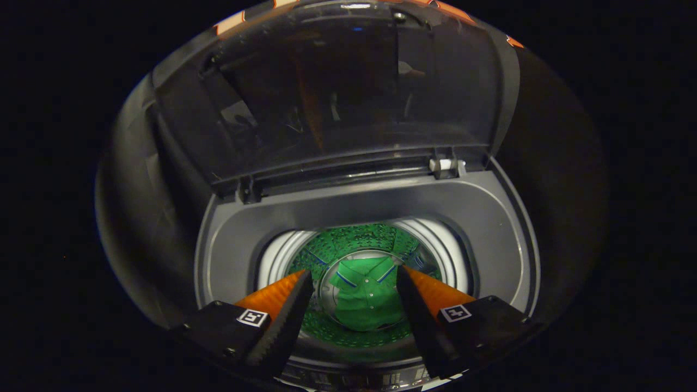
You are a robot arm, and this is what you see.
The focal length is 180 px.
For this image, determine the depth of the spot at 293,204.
19.0 cm

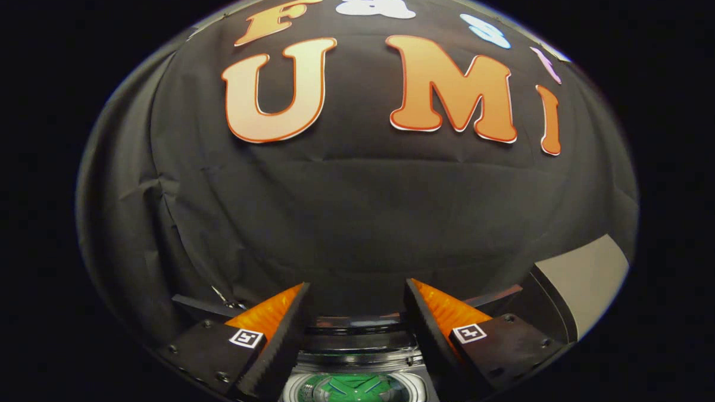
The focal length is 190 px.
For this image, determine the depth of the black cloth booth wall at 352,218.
45.9 cm

